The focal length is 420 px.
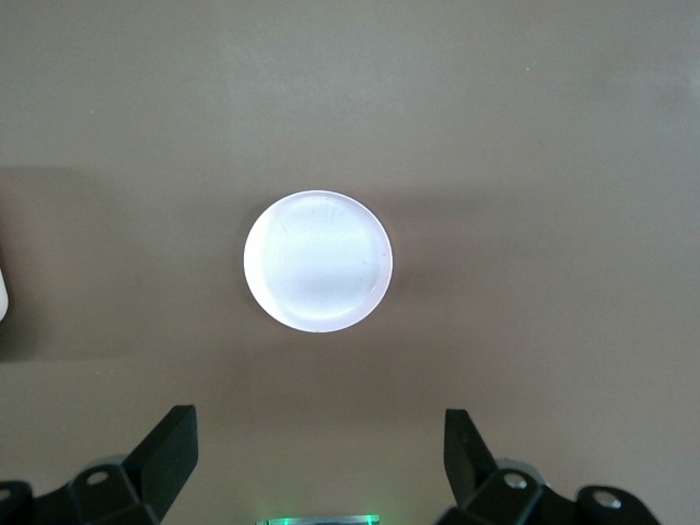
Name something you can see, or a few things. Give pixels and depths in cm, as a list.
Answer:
- pink plate [318,259]: 54.5 cm

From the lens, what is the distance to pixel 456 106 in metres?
0.498

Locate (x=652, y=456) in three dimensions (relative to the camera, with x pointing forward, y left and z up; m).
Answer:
(0.650, -0.465, -0.298)

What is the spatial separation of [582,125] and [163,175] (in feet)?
1.676

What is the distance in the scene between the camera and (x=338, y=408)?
0.610 meters

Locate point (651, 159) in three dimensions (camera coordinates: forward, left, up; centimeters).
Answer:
(52.1, -37.1, 13.1)

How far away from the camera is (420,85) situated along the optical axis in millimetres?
490

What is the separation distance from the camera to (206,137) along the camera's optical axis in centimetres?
50.0

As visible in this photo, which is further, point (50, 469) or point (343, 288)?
point (50, 469)

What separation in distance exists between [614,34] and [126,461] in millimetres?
603

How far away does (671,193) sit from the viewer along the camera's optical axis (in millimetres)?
534

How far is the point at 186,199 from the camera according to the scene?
0.520m

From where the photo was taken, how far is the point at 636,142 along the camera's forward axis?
1.690 ft

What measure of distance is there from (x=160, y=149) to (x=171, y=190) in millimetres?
50

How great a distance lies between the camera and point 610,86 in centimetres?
49.6

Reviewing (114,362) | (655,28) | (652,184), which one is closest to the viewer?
(655,28)

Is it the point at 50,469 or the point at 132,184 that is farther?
the point at 50,469

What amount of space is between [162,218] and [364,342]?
30.8 centimetres
